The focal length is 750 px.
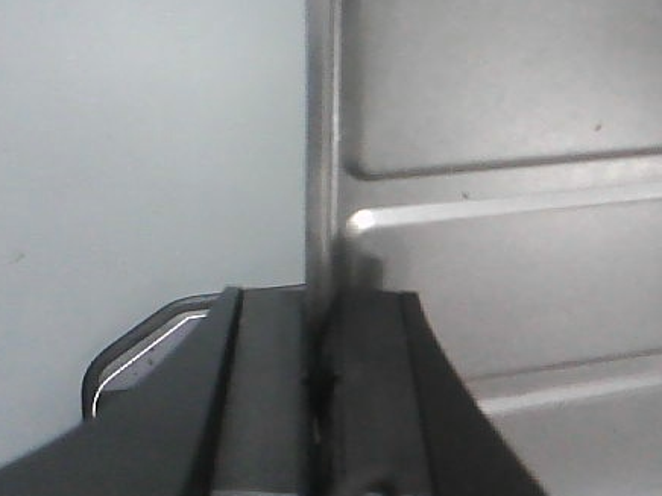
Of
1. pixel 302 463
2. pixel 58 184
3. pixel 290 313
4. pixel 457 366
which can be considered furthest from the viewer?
pixel 58 184

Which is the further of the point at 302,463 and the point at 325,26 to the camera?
the point at 325,26

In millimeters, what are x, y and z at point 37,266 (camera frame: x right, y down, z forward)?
(-357, 22, 909)

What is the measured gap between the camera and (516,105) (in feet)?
0.457

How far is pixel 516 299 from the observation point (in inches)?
6.21

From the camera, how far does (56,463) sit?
0.076m

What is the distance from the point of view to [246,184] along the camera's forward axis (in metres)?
1.002

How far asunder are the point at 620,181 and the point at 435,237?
40mm

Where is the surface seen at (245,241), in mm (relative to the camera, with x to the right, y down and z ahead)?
(-120, -9, 1050)

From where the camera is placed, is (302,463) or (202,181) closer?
(302,463)

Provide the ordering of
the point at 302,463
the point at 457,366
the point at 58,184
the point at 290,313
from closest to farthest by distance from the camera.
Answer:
the point at 302,463 → the point at 290,313 → the point at 457,366 → the point at 58,184

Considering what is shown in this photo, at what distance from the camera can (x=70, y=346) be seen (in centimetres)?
102.1

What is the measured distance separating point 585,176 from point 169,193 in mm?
810

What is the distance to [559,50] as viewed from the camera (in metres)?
0.136

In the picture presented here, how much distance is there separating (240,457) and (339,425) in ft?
0.040

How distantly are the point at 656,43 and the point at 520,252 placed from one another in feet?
0.154

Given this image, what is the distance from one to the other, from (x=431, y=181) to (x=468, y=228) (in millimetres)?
13

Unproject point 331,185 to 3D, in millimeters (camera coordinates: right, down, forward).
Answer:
(0, -11, 131)

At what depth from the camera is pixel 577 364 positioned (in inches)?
6.72

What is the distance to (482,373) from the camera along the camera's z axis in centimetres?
16.7

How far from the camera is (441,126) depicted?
13.7cm

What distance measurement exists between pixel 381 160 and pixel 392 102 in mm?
11

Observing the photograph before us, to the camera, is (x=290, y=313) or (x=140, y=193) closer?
(x=290, y=313)
